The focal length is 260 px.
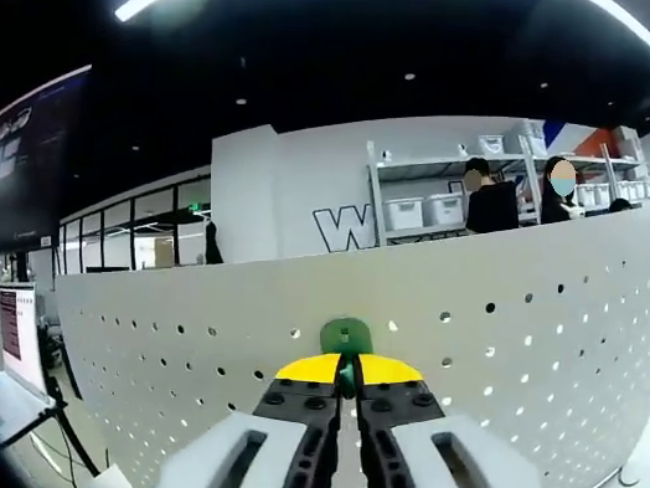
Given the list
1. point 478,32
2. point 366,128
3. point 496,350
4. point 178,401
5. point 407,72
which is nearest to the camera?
point 496,350

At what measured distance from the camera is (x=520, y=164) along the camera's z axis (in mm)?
1986

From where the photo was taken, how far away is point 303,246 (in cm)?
263.1

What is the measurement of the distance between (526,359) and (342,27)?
2277 millimetres

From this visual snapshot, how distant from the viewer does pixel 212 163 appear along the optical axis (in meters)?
2.721

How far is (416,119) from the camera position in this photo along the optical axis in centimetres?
259.7

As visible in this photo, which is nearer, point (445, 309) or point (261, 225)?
point (445, 309)

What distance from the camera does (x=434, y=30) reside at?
149.8cm

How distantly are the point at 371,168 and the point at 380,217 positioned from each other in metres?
0.412

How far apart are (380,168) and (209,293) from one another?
2076mm

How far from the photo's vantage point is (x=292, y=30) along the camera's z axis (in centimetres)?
154.8

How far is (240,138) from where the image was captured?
2.726 m

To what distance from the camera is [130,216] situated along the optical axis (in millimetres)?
3659

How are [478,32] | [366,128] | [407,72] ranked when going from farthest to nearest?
1. [366,128]
2. [407,72]
3. [478,32]

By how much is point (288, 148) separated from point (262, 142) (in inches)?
12.01

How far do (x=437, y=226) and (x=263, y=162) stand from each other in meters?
1.863

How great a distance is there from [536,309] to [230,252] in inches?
107.23

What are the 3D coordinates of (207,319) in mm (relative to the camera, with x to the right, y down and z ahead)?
(-68, 44, 137)

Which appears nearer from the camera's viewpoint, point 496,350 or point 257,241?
point 496,350

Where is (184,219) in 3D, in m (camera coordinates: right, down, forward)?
(-2.121, -0.345, 3.531)

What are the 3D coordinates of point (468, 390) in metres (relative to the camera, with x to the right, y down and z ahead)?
(0.076, 0.082, 0.112)

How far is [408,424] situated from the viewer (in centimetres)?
5.4

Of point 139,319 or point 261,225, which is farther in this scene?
point 261,225
